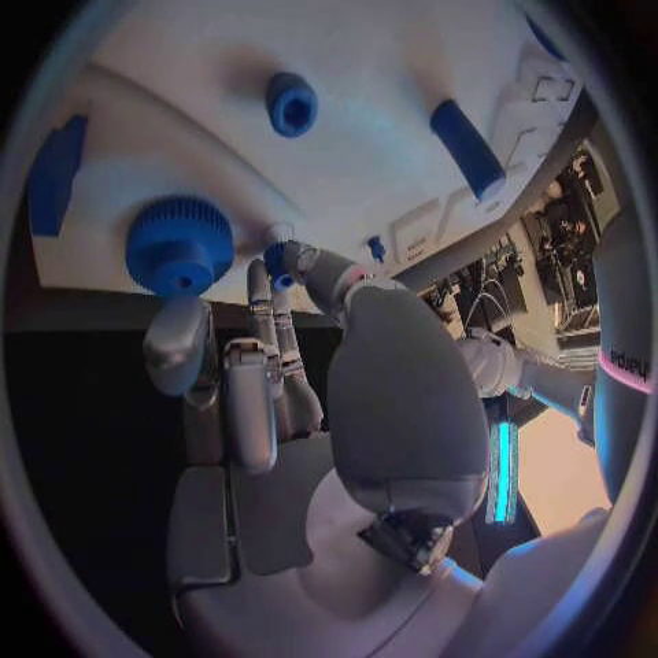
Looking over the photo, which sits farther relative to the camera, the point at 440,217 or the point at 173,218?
the point at 440,217

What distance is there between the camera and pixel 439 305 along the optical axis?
1453 mm

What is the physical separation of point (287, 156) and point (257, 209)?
0.115 ft

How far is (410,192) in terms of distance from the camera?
121mm

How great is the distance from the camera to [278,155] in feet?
0.205

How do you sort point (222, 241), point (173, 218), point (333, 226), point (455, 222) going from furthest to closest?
1. point (455, 222)
2. point (333, 226)
3. point (222, 241)
4. point (173, 218)

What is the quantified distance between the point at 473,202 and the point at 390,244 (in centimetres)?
10.6

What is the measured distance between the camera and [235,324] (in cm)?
24.4

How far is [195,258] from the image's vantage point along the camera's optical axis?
2.97 inches

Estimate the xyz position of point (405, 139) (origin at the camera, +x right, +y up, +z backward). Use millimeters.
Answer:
(41, 77, -69)

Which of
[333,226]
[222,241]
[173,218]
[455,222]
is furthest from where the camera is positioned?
[455,222]

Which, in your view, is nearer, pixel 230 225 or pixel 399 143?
pixel 399 143

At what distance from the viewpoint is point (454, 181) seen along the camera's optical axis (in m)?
0.116

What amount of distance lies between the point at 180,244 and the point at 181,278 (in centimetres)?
1.9

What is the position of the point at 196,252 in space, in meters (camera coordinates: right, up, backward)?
(-0.063, 0.030, -0.076)

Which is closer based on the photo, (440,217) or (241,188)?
(241,188)

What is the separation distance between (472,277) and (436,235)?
2.532 ft

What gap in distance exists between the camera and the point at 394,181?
0.101m

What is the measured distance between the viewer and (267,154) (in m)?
0.060

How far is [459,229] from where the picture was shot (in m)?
0.210

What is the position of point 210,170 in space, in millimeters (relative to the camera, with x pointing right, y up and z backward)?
(-48, 54, -60)

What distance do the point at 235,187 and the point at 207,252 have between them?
0.031 meters

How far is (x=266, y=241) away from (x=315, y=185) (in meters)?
0.051
